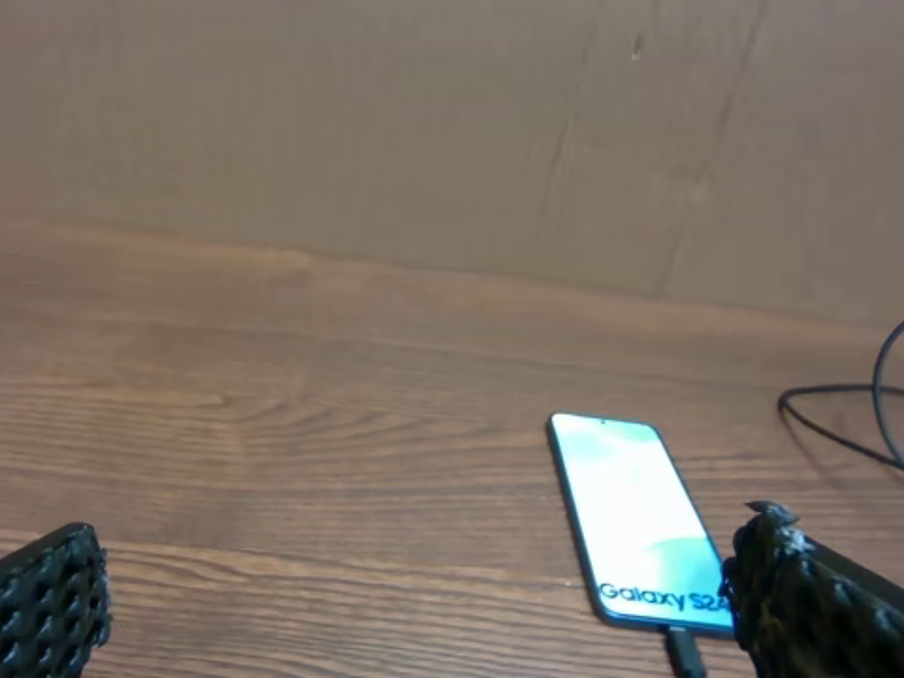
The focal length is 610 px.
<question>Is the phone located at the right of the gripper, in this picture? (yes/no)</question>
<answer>Yes.</answer>
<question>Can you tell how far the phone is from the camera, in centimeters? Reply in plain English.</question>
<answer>The camera sees the phone at a depth of 32.1 cm.</answer>
